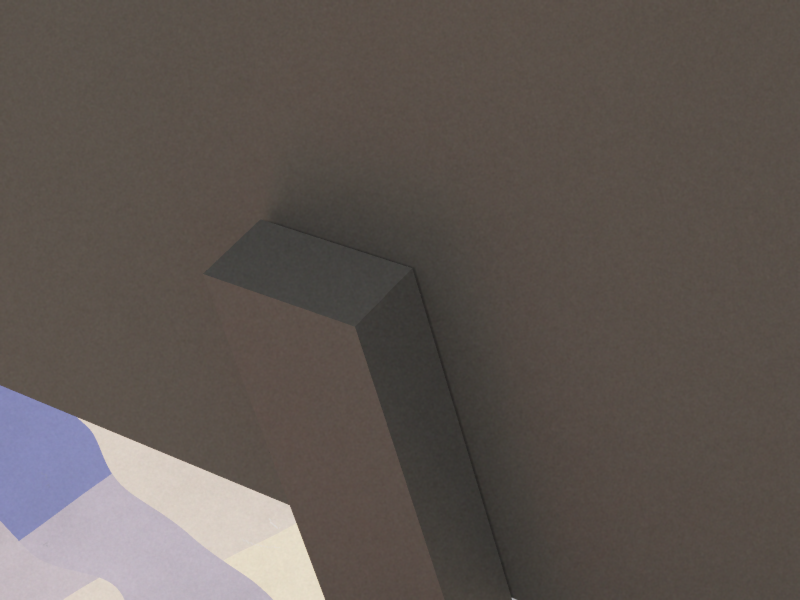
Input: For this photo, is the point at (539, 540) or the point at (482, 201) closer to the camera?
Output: The point at (482, 201)
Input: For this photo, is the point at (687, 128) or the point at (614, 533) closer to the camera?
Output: The point at (687, 128)
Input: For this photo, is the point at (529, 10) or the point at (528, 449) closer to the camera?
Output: The point at (529, 10)
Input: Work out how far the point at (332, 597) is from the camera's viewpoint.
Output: 72.9 centimetres
